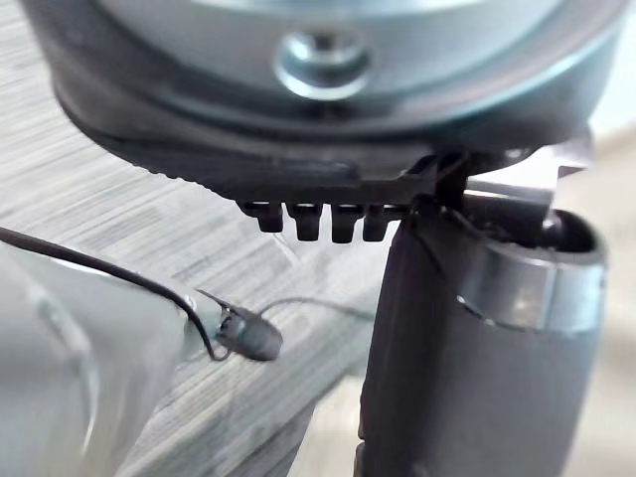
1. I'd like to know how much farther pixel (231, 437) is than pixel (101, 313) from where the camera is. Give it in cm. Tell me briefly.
Pixel (231, 437) is farther by 30.9 cm.
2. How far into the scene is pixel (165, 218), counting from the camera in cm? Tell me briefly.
55.1 cm.
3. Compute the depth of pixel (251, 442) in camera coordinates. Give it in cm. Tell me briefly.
Close to 50.6 cm.
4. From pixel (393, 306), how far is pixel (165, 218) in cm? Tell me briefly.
Roughly 59.0 cm in a straight line.
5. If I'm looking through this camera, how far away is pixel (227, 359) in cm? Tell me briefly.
It's roughly 52.4 cm from the lens.
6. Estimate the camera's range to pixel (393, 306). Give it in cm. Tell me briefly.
Somewhere near 6.5 cm.
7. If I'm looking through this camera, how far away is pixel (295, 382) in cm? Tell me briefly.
Roughly 54.3 cm from the viewpoint.
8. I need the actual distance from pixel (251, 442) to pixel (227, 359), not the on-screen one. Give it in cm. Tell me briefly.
Somewhere around 14.6 cm.
